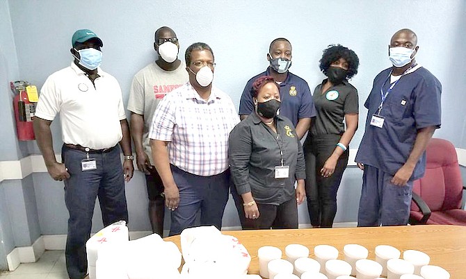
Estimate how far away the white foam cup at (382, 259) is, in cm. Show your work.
Edges: (385, 244), (385, 275)
True span ≈ 10.9 cm
Span in the image = 275 - 244 = 31 px
Focal length ≈ 310 px
Distance = focal length · true span / span in the image = 310 · 10.9 / 31 = 109.0 cm
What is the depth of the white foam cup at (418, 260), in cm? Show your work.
Edges: (406, 250), (423, 266)
True span ≈ 8.1 cm
Span in the image = √((423 - 406)² + (266 - 250)²) = 23 px
Distance = focal length · true span / span in the image = 310 · 8.1 / 23 = 109.2 cm
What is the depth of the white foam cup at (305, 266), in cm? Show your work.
Edges: (293, 270), (320, 264)
True span ≈ 8.9 cm
Span in the image = √((320 - 293)² + (270 - 264)²) = 28 px
Distance = focal length · true span / span in the image = 310 · 8.9 / 28 = 98.5 cm
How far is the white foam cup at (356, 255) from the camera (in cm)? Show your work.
Edges: (354, 244), (354, 274)
True span ≈ 10.7 cm
Span in the image = 274 - 244 = 30 px
Distance = focal length · true span / span in the image = 310 · 10.7 / 30 = 110.6 cm
